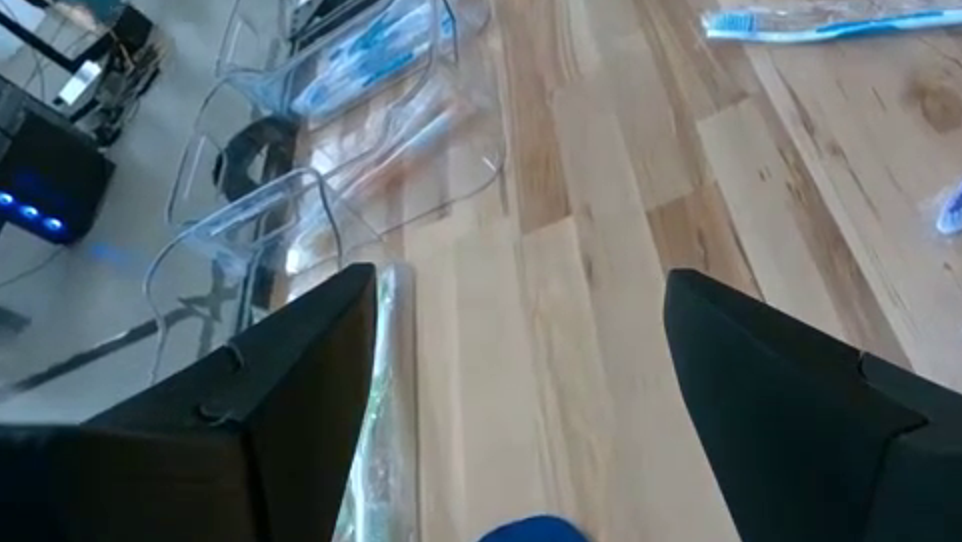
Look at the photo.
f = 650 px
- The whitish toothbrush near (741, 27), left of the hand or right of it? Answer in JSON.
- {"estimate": "right"}
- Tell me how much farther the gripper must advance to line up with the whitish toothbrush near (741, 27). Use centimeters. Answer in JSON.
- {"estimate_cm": 33.0}
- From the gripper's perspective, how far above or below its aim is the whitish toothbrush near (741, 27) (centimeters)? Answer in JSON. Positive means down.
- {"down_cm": -1.6}
